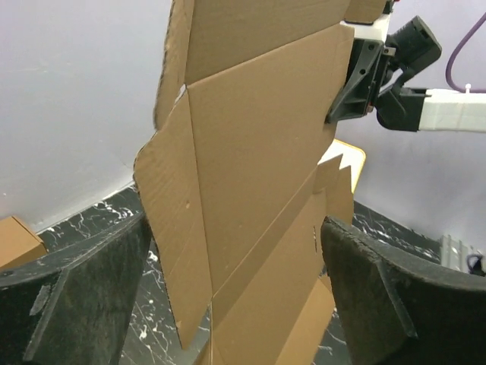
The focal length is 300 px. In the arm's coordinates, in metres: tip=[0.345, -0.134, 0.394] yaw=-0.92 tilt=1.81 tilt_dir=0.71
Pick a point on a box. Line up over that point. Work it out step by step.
Box: pixel (270, 70)
Going straight down, the gripper lands: below the picture
Error right in the picture ~ 0.014 m
Error up in the picture ~ 0.111 m
Picture right, in the arm's axes = (cos(yaw), sin(yaw)) = (cos(-0.92), sin(-0.92)) = (0.606, -0.796)
Picture up, in the arm's axes = (-sin(yaw), cos(yaw)) = (0.796, 0.606)
Move = error right * picture right + error up * picture up = 0.014 * (0.606, -0.796) + 0.111 * (0.796, 0.606) = (0.097, 0.056) m
Target = tip + move = (0.345, -0.134) + (0.097, 0.056) = (0.442, -0.078) m
Distance to move = sqrt(0.097**2 + 0.056**2) = 0.112 m
Lined up to begin with (within 0.02 m)? 0.112 >= 0.02, so no
